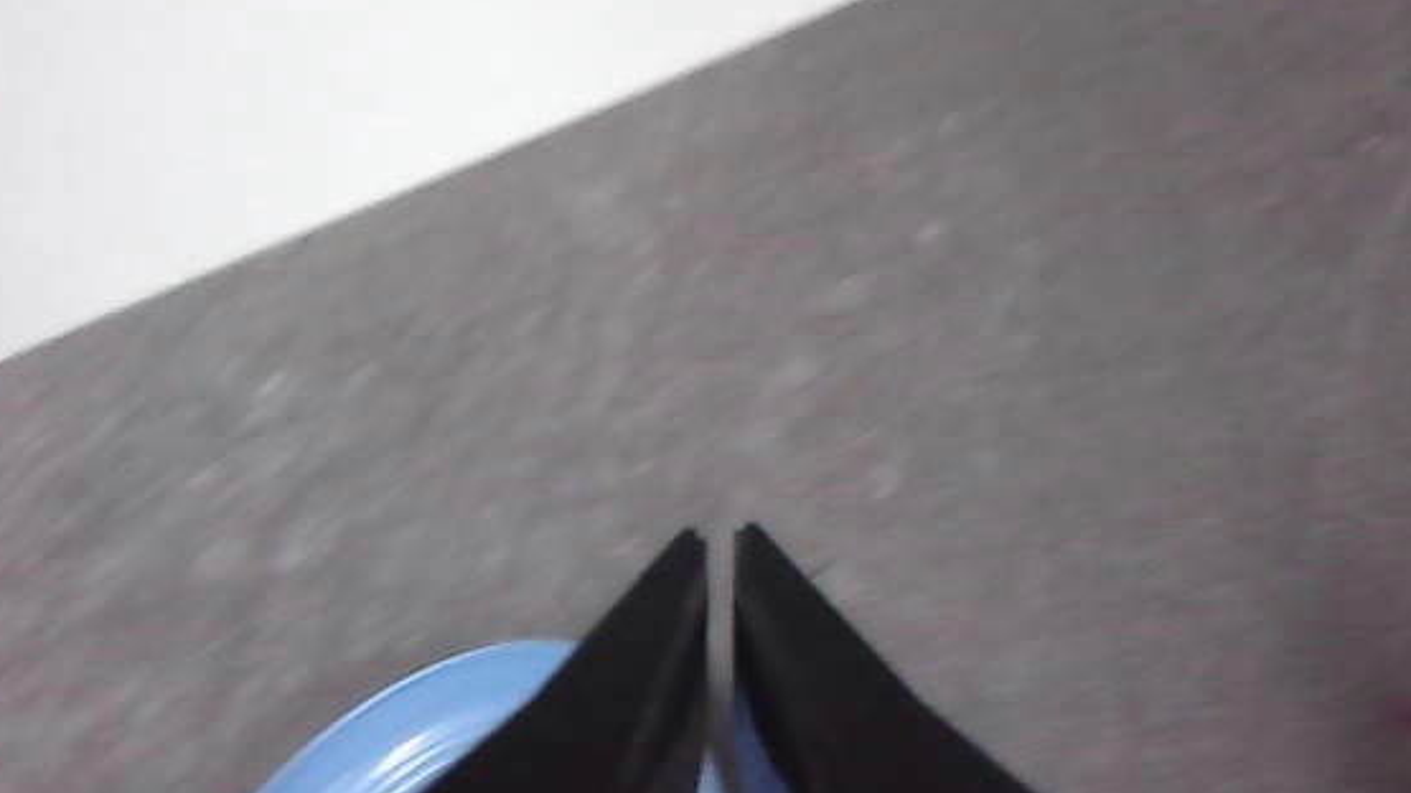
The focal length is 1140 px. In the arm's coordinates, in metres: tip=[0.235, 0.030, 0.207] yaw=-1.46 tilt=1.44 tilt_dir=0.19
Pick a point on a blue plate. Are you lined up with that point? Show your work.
Blue plate: at (408, 733)
Going straight down, the gripper lands: below the image
Gap right in the image: about -0.203 m
Gap up in the image: about 0.164 m
Image right, in the arm's axes = (cos(yaw), sin(yaw)) = (cos(-1.46), sin(-1.46)) = (0.111, -0.994)
Image up, in the arm's axes = (-sin(yaw), cos(yaw)) = (0.994, 0.111)
Move = gap right * image right + gap up * image up = -0.203 * (0.111, -0.994) + 0.164 * (0.994, 0.111) = (0.140, 0.220) m
Goal = tip + move = (0.235, 0.030) + (0.140, 0.220) = (0.375, 0.250) m
Length of the move = sqrt(0.140^2 + 0.220^2) = 0.261 m
Lined up (within 0.02 m)? 0.261 >= 0.02, so no
